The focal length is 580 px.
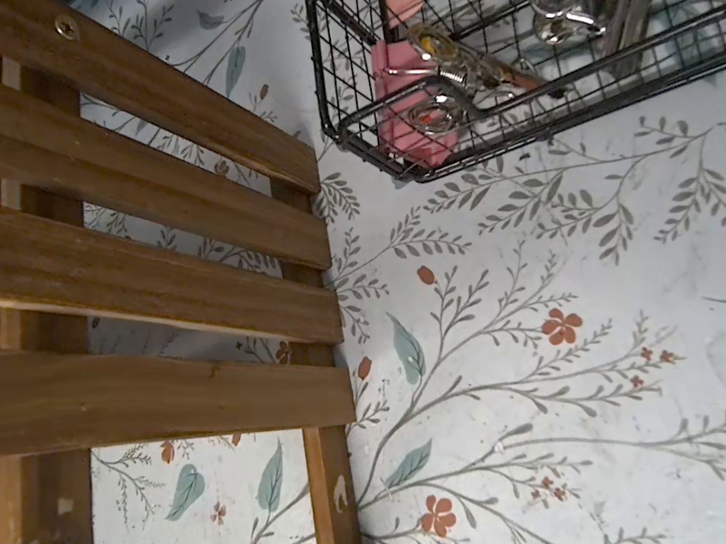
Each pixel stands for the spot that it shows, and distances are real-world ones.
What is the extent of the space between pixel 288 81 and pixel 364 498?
213mm

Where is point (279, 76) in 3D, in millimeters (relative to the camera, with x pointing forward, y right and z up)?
(335, -47, 105)

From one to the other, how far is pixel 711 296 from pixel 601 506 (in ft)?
0.271

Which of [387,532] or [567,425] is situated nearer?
[567,425]

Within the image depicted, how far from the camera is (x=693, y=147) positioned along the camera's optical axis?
0.701 feet

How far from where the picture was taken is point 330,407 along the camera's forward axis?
0.848 ft

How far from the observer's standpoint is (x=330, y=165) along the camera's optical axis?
1.006 ft

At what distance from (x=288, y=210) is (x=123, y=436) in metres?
0.130

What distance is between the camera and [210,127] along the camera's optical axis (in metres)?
0.244

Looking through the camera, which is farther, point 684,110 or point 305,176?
point 305,176

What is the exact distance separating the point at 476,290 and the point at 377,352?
56mm

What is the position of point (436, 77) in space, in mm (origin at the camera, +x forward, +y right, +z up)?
(193, 25, 61)

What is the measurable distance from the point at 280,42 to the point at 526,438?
9.67 inches

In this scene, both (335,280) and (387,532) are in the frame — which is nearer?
(387,532)

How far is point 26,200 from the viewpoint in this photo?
0.172 m

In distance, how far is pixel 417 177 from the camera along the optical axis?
0.269m

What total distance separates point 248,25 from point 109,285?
0.231 metres

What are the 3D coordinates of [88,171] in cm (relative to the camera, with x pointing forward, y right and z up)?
(18.4, -8.5, 2.9)

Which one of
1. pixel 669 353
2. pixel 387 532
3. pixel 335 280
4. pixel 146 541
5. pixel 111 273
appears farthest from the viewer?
pixel 146 541

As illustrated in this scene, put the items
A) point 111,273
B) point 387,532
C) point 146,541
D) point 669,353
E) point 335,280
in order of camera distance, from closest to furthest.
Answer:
point 111,273 → point 669,353 → point 387,532 → point 335,280 → point 146,541

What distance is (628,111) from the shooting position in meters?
0.228

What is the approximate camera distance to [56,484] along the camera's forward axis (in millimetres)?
158

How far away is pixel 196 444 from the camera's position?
32.6cm
